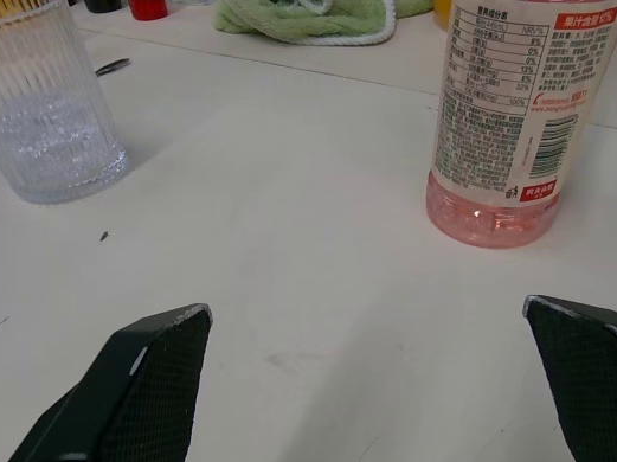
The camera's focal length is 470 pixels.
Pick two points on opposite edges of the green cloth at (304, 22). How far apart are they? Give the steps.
Real size ≈ 17.3 cm
Edge pixels: (214, 22), (393, 22)
Size in the image = 393 - 214 = 179 px
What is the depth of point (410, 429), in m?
0.157
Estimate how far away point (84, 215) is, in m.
0.257
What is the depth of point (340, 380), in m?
0.172
